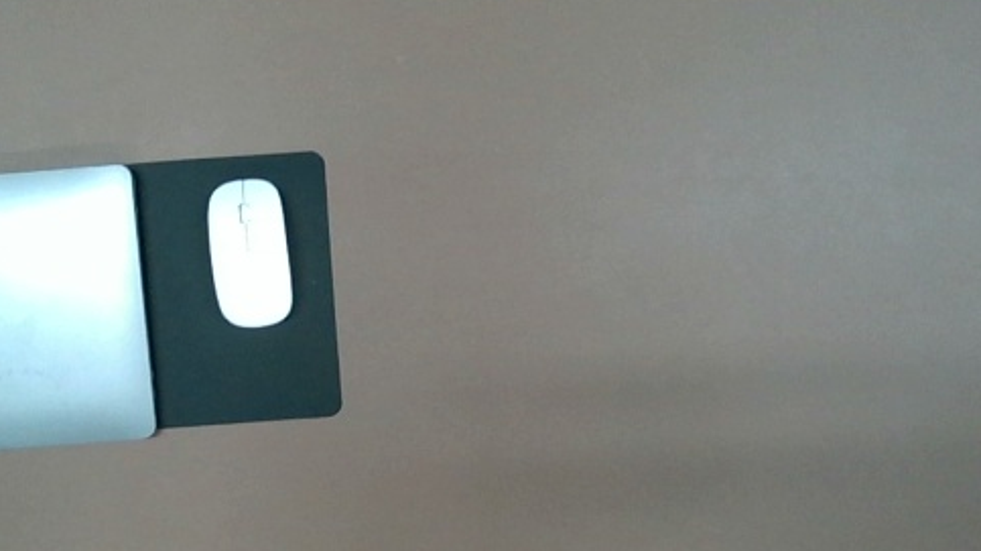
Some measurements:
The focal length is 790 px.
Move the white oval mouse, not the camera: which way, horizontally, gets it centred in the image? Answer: right
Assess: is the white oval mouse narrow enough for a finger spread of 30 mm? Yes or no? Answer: no
